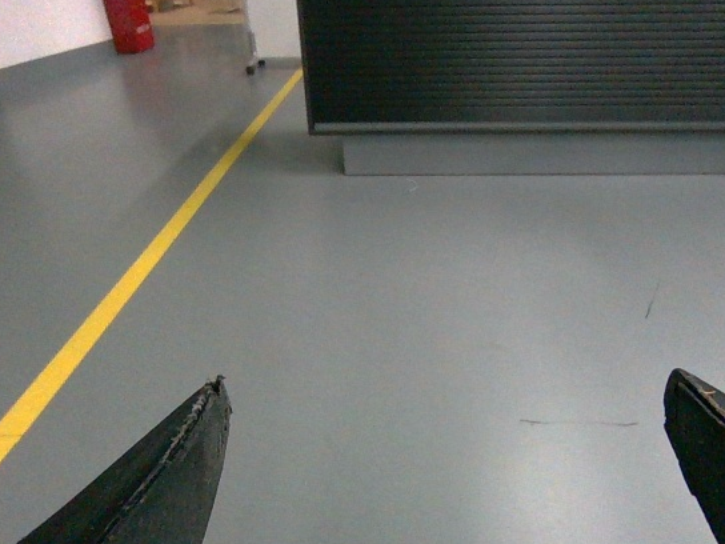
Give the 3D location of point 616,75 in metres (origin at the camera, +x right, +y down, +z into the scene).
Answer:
(0.702, -0.546, 1.427)

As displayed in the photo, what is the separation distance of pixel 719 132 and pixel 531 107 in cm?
56.9

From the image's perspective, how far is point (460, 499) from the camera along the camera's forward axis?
27.73 inches

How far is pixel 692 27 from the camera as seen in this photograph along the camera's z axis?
1.355 metres

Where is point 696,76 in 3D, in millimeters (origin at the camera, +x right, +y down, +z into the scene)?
(925, -544, 1413)

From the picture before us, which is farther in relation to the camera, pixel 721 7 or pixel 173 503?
pixel 721 7

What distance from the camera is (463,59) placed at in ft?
4.727

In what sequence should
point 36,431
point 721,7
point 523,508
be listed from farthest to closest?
point 721,7 > point 36,431 > point 523,508

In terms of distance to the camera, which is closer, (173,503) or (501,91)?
(173,503)

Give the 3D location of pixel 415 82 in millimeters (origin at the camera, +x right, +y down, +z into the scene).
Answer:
(148, -532, 1482)

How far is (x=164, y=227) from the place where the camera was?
143.1 cm

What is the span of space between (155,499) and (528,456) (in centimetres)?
76.6

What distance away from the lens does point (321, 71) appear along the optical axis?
1.493 metres

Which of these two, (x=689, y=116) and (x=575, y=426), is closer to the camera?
(x=575, y=426)

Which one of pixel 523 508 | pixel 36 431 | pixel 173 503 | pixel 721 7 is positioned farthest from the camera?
pixel 721 7

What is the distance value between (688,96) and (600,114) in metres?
0.246

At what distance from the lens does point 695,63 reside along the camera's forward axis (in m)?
1.396

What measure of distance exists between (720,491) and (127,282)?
4.134 ft

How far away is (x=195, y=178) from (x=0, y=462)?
1.083m

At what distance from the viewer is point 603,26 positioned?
137.1 centimetres

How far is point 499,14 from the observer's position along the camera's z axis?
1.379 meters

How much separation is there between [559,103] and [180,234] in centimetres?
109.1

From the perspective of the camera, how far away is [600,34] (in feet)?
4.534
